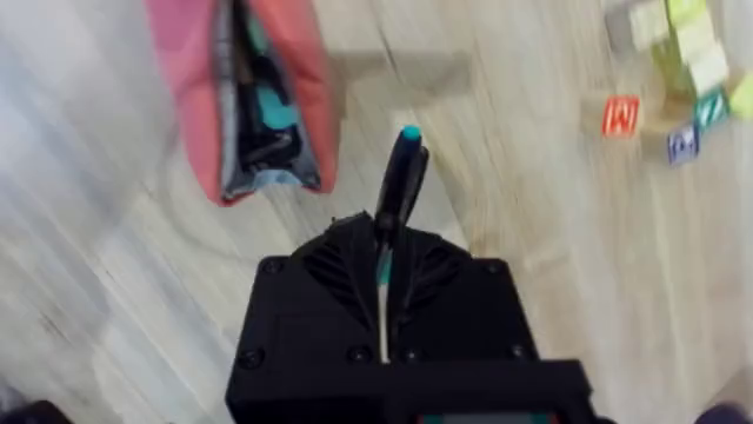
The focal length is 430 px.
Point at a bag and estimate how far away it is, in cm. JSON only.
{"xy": [239, 47], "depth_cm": 24.3}
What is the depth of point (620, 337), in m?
0.464
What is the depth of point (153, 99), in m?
0.304
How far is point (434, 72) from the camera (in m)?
0.334
